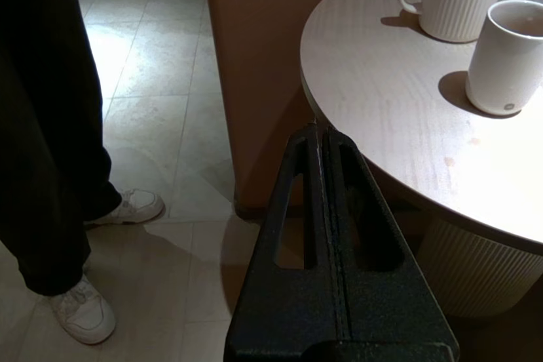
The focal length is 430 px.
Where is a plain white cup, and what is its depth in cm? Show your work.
Location: (504, 52)
Endpoints: (496, 114), (534, 2)
Size in pixels = √((534 - 496)² + (114 - 2)²) = 118 px
Actual size ≈ 11.8 cm
Distance = focal length × actual size / size in pixels = 430 × 11.8 / 118 = 43.0 cm
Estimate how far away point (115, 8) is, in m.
2.133
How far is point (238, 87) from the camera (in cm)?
95.2
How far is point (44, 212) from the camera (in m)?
0.875
